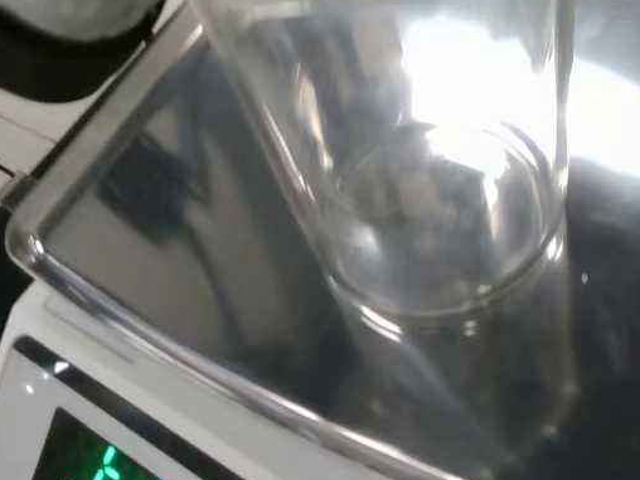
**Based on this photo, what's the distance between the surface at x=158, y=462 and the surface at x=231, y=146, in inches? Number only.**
4.0

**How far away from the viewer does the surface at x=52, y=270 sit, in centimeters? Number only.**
21.0

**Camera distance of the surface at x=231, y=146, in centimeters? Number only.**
24.9

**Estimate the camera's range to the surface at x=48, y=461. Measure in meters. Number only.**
0.221

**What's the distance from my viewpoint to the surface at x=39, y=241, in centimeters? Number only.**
21.3

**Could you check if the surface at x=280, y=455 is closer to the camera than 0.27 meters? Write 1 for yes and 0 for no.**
1

